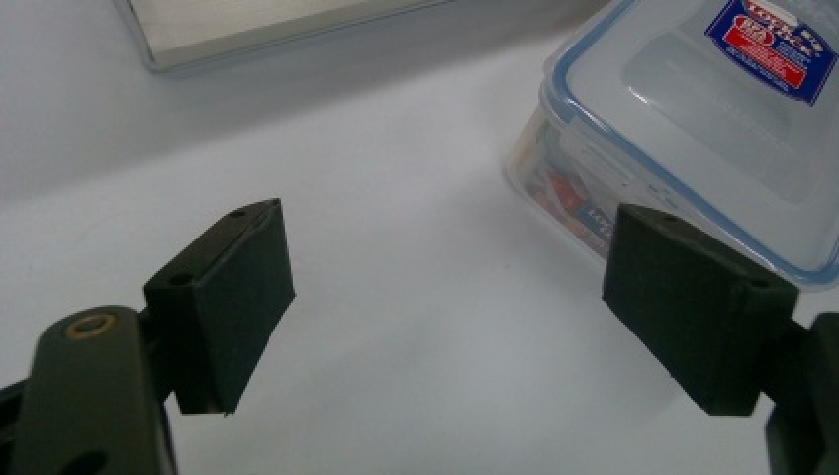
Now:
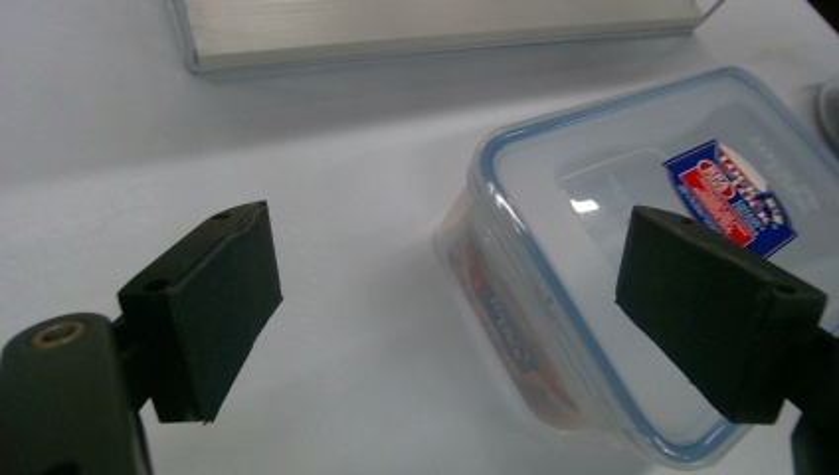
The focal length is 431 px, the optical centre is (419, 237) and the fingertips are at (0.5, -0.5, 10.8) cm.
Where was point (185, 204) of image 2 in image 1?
[163, 205]
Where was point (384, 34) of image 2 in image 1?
[346, 0]
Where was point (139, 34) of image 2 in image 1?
[95, 40]
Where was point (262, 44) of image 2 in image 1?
[217, 31]
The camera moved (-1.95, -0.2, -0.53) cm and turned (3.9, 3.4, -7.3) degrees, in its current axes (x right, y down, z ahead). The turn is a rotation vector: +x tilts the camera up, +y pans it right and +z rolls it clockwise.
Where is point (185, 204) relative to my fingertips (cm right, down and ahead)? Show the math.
In image 1: (163, 205)
Lens distortion: small
Without the rotation = (163, 205) rotated by (-3.9, -3.4, 7.3) degrees = (133, 199)
Disparity in x = 133 − 185 = -52 px
Pixels from centre = 133 − 419 = -286 px
Depth = (focal length × move right − pixels from centre × move ahead) ÷ disparity = (431 × (-1.95) − (-286) × (-0.53)) ÷ (-52) = (-840.45 − 151.58) ÷ (-52) = -992.03 ÷ (-52) = 19.1 cm
Right of the camera = (x − centre x) × depth ÷ focal length = (185 − 419) × 19.1 ÷ 431 = -10.4 cm
Down from the camera = (y − centre y) × depth ÷ focal length = (204 − 237) × 19.1 ÷ 431 = -1.5 cm
From the fingertips = (right, down, depth) − fingertips = (-10.4, -1.5, 19.1) − (0.5, -0.5, 10.8) = (-10.9, -1.0, 8.3) cm
Between the fingers? no
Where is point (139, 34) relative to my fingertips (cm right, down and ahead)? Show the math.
In image 1: (95, 40)
Lens distortion: small
Without the rotation = (95, 40) rotated by (-3.9, -3.4, 7.3) degrees = (91, 25)
Disparity in x = 91 − 139 = -48 px
Pixels from centre = 91 − 419 = -328 px
Depth = (focal length × move right − pixels from centre × move ahead) ÷ disparity = (431 × (-1.95) − (-328) × (-0.53)) ÷ (-48) = (-840.45 − 173.84) ÷ (-48) = -1014.29 ÷ (-48) = 21.1 cm
Right of the camera ≈ -13.9 cm
Down from the camera ≈ -10.0 cm
From the fingertips = (right, down, depth) − fingertips = (-13.9, -10.0, 21.1) − (0.5, -0.5, 10.8) = (-14.4, -9.5, 10.3) cm
Between the fingers? no
